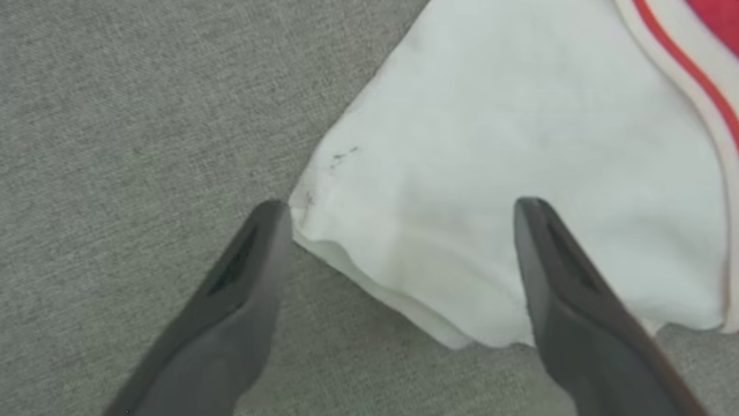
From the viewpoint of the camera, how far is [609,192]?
6.02 inches

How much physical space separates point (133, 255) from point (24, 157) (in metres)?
0.040

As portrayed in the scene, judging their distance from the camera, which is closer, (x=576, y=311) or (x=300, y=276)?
(x=576, y=311)

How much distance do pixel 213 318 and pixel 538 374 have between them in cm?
11.9

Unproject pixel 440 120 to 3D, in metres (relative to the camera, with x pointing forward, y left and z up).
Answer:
(0.154, -0.020, 0.024)

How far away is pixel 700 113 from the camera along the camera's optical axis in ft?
0.494

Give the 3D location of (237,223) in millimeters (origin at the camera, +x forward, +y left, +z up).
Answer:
(158, 37, -4)

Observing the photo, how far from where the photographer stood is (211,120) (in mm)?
156

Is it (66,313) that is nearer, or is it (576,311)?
(576,311)

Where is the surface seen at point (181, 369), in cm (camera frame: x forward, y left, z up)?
(7.0, 2.3, -2.0)

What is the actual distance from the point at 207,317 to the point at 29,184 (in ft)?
0.350

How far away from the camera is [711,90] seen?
5.94 inches

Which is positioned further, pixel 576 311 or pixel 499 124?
pixel 499 124

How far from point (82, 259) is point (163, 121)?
0.143ft

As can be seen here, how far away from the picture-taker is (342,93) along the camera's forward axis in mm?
158

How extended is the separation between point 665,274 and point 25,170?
0.585ft

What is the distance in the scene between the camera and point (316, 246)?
0.157 meters

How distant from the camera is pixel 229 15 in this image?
156 millimetres

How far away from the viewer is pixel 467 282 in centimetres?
15.4

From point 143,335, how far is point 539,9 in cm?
14.3

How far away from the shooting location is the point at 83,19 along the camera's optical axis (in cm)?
15.4
